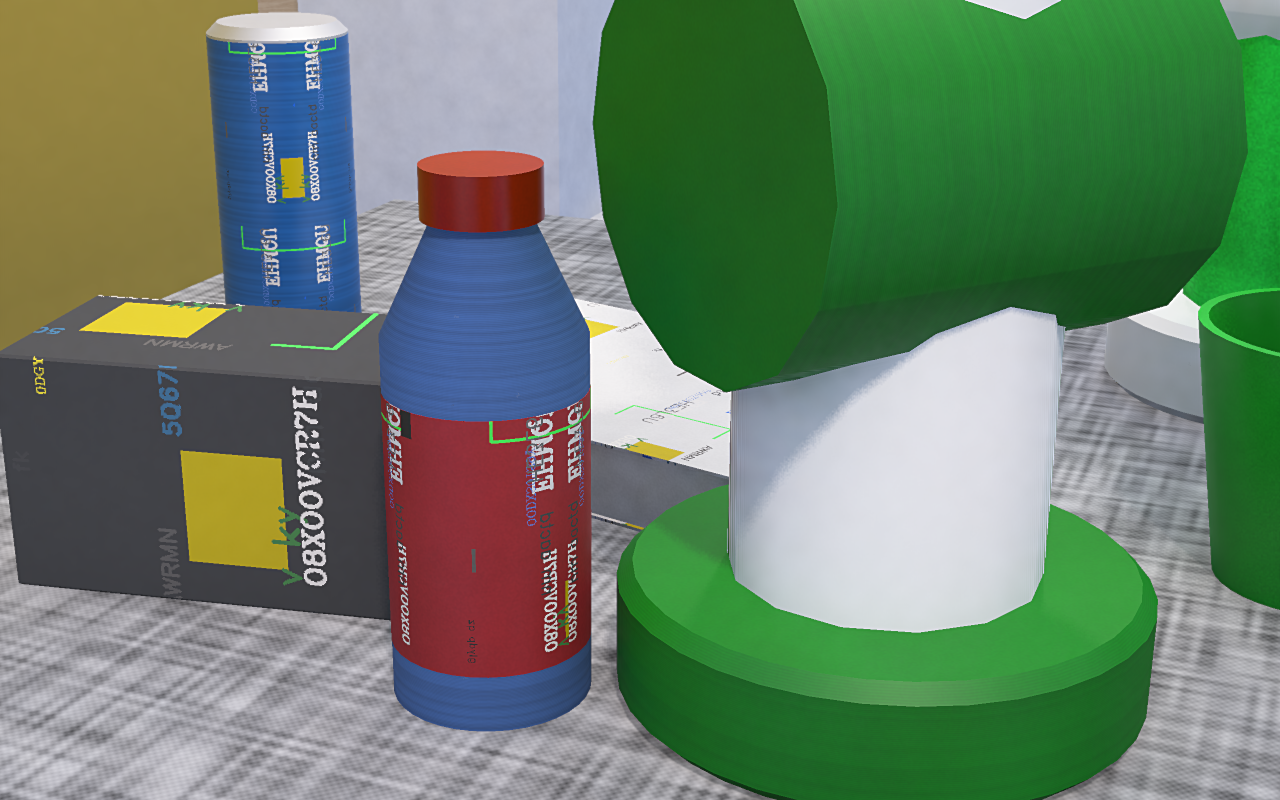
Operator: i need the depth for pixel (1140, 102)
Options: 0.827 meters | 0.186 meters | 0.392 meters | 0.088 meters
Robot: 0.392 meters
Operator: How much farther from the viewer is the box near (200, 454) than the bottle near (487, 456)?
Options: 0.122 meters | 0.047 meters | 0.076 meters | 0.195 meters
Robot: 0.076 meters
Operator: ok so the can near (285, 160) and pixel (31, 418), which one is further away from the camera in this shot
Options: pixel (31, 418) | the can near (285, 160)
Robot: the can near (285, 160)
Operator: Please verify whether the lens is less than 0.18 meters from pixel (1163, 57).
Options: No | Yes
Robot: No
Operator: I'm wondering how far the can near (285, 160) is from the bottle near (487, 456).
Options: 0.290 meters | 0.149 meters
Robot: 0.290 meters
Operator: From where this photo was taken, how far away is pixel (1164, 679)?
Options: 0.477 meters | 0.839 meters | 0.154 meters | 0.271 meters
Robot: 0.477 meters
